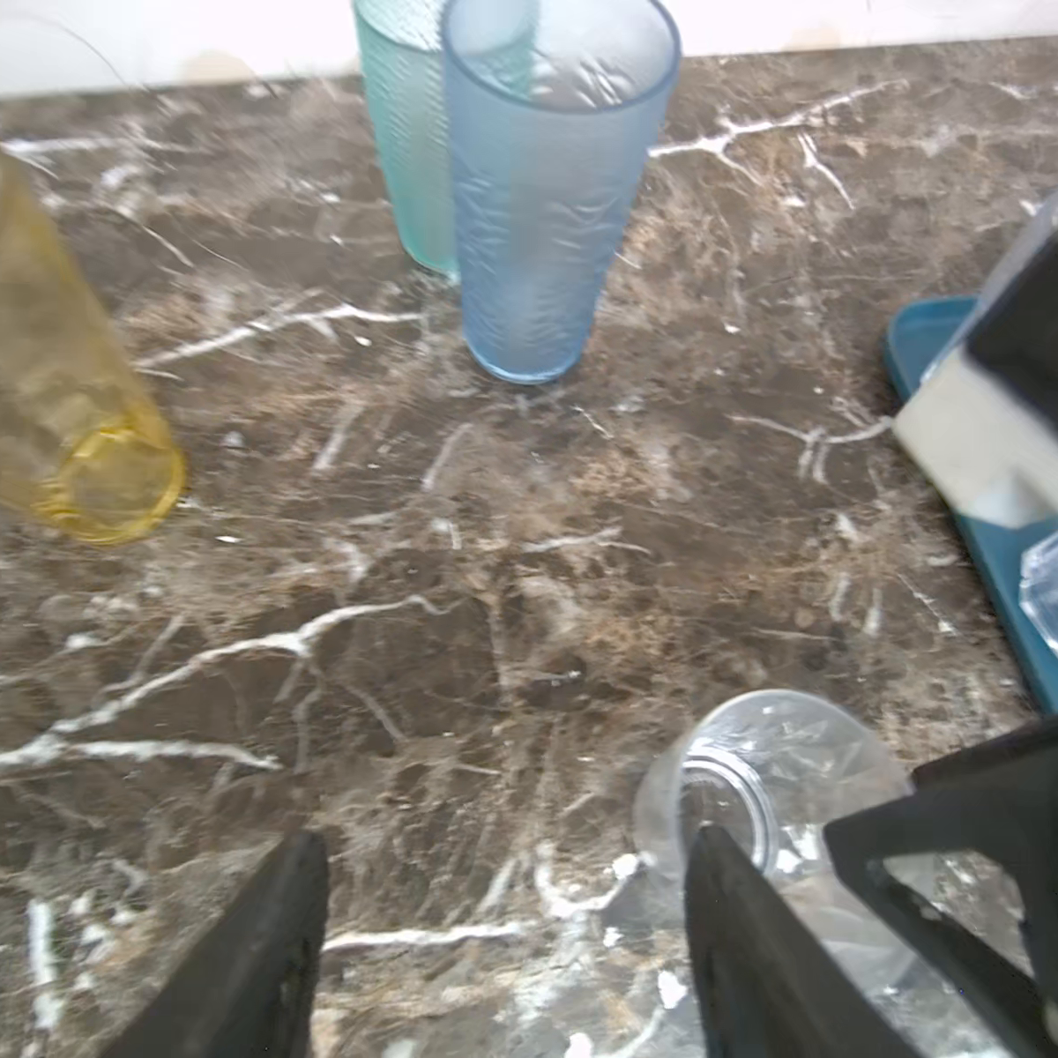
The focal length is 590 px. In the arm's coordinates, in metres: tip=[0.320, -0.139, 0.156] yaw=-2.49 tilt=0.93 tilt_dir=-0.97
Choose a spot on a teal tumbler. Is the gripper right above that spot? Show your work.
Teal tumbler: at (413, 85)
Where the gripper would land: (478, 850)
Offset right in the picture ≈ -0.034 m
Offset up in the picture ≈ 0.269 m
Picture right, in the arm's axes = (cos(yaw), sin(yaw)) = (cos(-2.49), sin(-2.49)) = (-0.795, -0.606)
Picture up, in the arm's axes = (-sin(yaw), cos(yaw)) = (0.606, -0.795)
Move = offset right × picture right + offset up × picture up = -0.034 × (-0.795, -0.606) + 0.269 × (0.606, -0.795) = (0.190, -0.193) m
Target = tip + move = (0.320, -0.139) + (0.190, -0.193) = (0.510, -0.332) m
Length of the move = √(0.190² + (-0.193)²) = 0.271 m
Lined up (within 0.02 m)? 0.271 ≥ 0.02, so no
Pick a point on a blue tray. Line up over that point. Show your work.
Blue tray: at (918, 332)
Where the gripper would land: (478, 850)
Offset right in the picture ≈ 0.246 m
Offset up in the picture ≈ 0.244 m
Picture right, in the arm's axes = (cos(yaw), sin(yaw)) = (cos(-2.49), sin(-2.49)) = (-0.795, -0.606)
Picture up, in the arm's axes = (-sin(yaw), cos(yaw)) = (0.606, -0.795)
Move = offset right × picture right + offset up × picture up = 0.246 × (-0.795, -0.606) + 0.244 × (0.606, -0.795) = (-0.048, -0.343) m
Target = tip + move = (0.320, -0.139) + (-0.048, -0.343) = (0.272, -0.482) m
Length of the move = √((-0.048)² + (-0.343)²) = 0.346 m
Lined up to begin with (within 0.02 m)? 0.346 ≥ 0.02, so no
